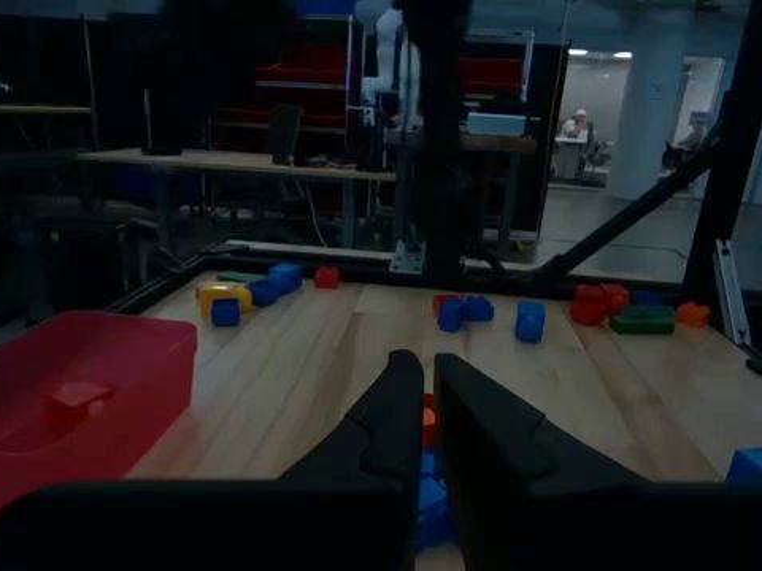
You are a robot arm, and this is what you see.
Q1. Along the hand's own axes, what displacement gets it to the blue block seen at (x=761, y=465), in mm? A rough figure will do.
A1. 245 right, 176 down, 190 forward

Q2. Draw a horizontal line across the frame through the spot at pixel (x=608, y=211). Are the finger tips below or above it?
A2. below

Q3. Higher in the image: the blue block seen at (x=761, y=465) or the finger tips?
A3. the finger tips

